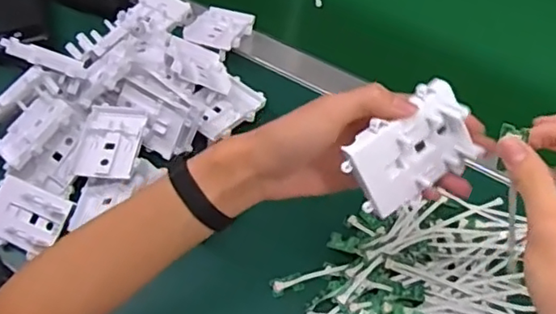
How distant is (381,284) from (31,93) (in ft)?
1.324

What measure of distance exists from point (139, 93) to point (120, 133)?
4.9cm

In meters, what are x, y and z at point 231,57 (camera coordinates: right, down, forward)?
(-0.055, -0.117, 0.699)

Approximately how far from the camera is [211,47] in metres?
0.683

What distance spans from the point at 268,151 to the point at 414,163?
98 millimetres

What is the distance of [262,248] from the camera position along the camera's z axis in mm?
681

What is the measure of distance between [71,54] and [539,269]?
1.775ft

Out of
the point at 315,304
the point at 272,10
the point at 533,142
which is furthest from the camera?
the point at 272,10

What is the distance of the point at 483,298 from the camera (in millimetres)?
542

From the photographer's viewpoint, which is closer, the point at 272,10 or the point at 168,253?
the point at 168,253

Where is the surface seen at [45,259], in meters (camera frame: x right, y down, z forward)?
(-0.165, 0.072, 0.421)

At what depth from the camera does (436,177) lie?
0.405 m

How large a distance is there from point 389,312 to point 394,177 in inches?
7.12

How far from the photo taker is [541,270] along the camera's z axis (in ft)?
1.010

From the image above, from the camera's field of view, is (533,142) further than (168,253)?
No

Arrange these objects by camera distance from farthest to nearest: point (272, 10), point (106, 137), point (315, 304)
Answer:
point (272, 10) → point (106, 137) → point (315, 304)

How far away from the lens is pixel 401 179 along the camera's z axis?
398 millimetres

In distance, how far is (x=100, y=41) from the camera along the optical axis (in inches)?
25.73

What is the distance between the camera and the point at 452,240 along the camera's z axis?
1.876 feet

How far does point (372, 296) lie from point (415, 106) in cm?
23.0

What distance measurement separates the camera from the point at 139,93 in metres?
0.618

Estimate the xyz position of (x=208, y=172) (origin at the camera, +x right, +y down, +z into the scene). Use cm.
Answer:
(-4.9, 1.1, 41.5)

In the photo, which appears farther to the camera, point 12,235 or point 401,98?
point 12,235
